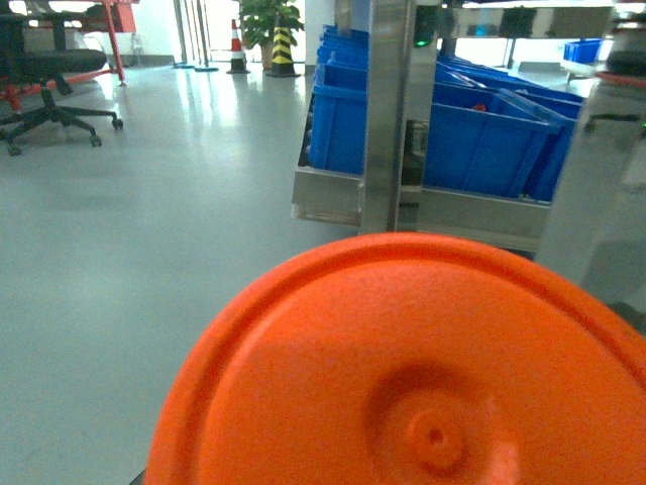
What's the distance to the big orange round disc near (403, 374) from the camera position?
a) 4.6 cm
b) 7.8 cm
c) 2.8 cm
b
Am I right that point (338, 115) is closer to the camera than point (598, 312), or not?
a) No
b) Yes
a
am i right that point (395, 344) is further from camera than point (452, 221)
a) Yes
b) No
b
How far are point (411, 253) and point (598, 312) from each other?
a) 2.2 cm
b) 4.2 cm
b
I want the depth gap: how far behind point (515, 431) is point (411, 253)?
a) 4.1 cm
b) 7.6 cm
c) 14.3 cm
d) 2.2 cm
d
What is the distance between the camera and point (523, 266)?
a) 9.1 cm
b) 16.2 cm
a
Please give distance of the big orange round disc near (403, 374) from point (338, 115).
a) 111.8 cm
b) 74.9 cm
b
